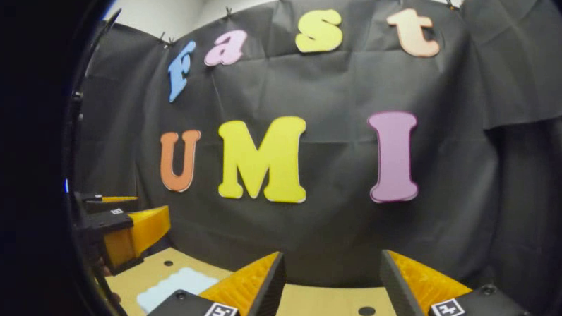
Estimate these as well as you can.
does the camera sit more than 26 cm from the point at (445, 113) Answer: yes
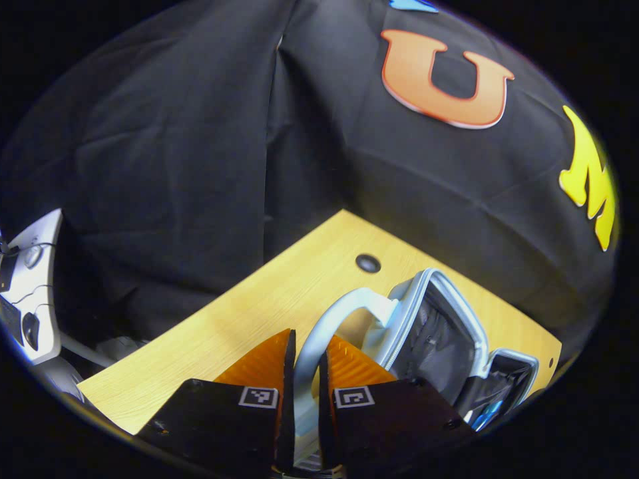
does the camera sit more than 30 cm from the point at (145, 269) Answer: yes
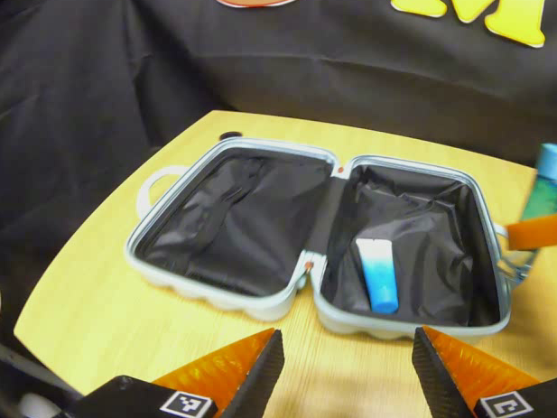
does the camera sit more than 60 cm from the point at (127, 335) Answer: no
